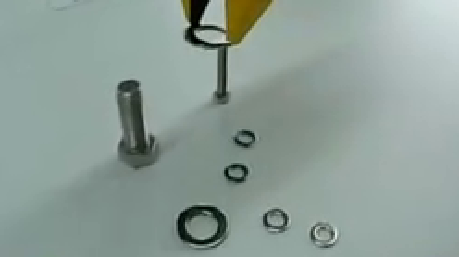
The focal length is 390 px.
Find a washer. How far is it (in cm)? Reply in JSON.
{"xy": [193, 211], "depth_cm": 27.0}
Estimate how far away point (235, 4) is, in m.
0.231
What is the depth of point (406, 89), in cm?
41.1
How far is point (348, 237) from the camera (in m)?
0.259
